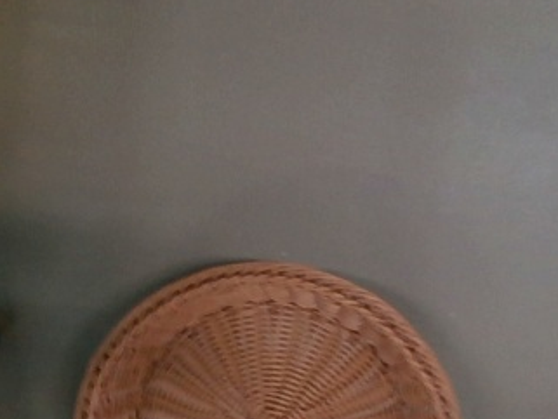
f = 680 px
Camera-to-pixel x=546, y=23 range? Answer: 50.7cm.
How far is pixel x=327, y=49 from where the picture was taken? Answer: 52.2cm.
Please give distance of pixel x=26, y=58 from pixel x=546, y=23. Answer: 39.4cm.
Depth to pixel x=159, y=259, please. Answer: 54.2cm.
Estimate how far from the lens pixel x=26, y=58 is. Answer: 54.3cm.
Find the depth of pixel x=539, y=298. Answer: 51.9cm.
